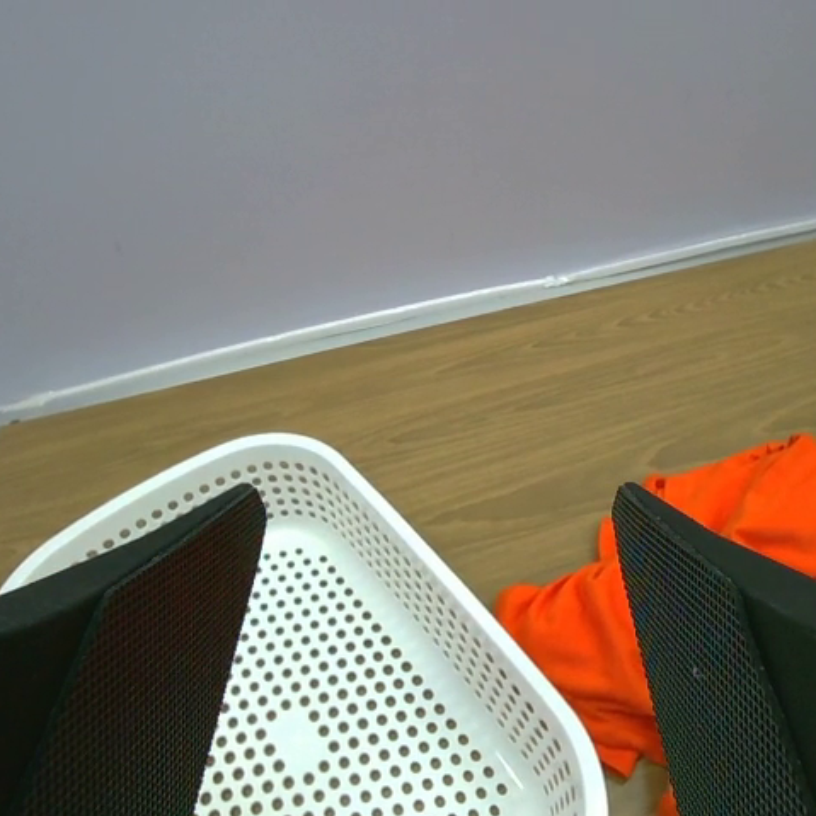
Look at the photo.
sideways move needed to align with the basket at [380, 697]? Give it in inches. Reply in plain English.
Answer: To line the gripper up with the basket at [380, 697], it needs to move 1.9 in to the left.
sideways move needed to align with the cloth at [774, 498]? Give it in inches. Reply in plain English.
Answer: To line the gripper up with the cloth at [774, 498], it needs to move 8.4 in to the right.
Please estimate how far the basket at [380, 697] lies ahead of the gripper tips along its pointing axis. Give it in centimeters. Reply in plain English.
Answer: Along the gripper's pointing direction, the basket at [380, 697] lies ahead of the fingertips by 4.8 cm.
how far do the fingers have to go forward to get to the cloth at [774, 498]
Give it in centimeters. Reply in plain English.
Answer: The remaining forward travel before the fingers are even with the cloth at [774, 498] is 15.5 cm.
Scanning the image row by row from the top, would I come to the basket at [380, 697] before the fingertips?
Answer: No.
